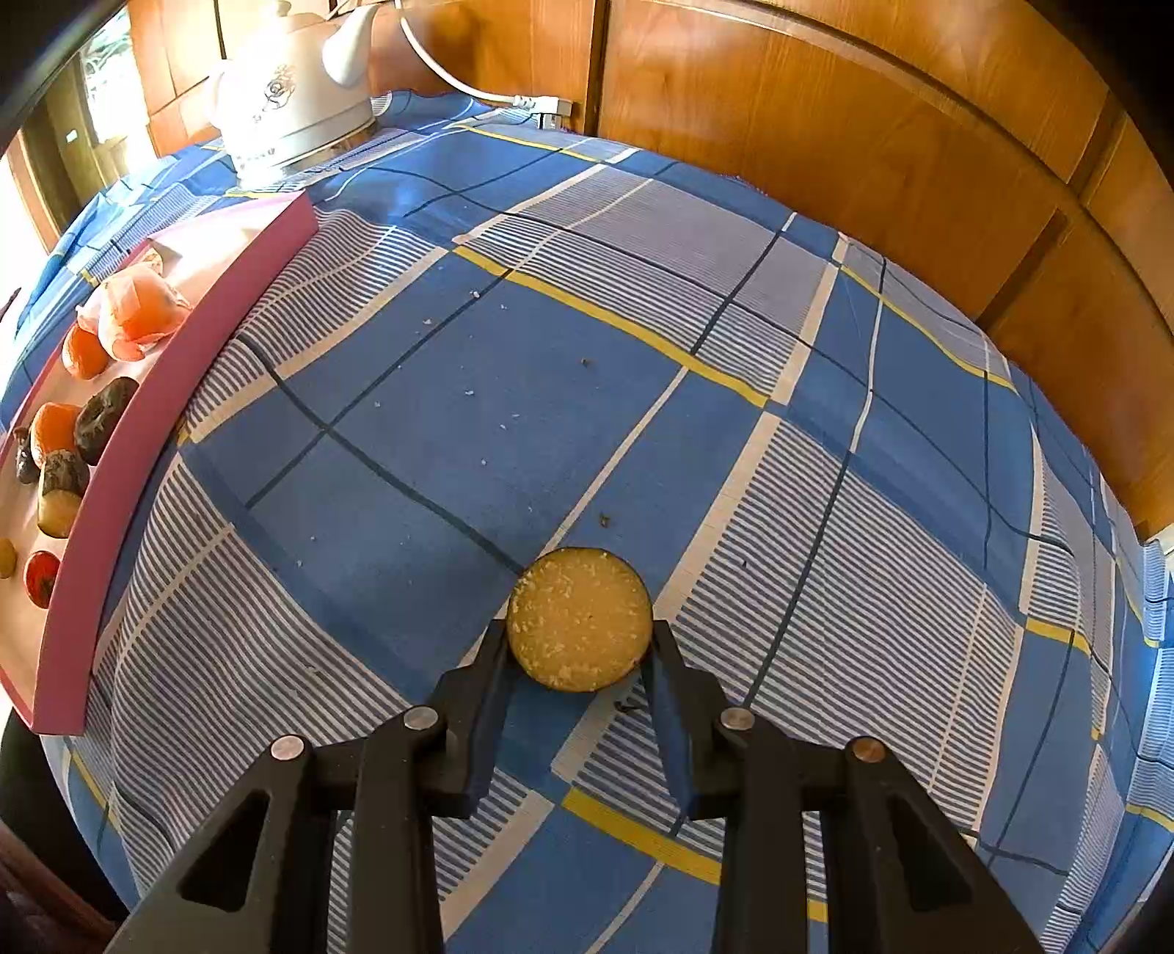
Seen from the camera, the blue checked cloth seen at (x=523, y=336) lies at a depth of 17.1 centimetres.
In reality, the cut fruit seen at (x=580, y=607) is 3.5 centimetres wide.
